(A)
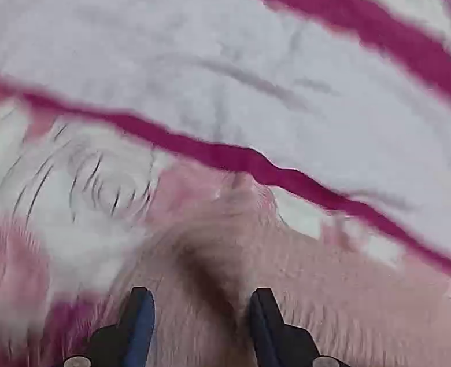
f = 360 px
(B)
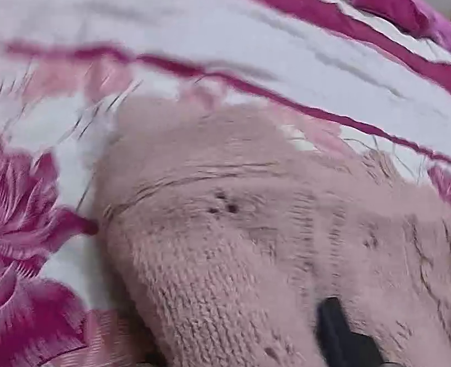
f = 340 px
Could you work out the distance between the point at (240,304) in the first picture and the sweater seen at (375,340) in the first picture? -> Approx. 7.3 centimetres
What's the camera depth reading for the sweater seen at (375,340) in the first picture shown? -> Approx. 14.4 centimetres
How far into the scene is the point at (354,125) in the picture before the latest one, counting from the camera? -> Approx. 23.3 centimetres
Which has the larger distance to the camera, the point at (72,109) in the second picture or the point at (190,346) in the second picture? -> The point at (72,109) in the second picture
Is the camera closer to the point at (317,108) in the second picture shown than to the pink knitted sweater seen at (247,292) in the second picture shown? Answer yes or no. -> No
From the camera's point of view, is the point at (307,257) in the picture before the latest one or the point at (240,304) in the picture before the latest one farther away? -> The point at (307,257) in the picture before the latest one
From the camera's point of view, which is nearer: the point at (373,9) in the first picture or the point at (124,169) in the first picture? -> The point at (124,169) in the first picture
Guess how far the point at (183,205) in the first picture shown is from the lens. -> Approx. 15.5 centimetres
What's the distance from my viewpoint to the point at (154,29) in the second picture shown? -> Approx. 23.3 centimetres
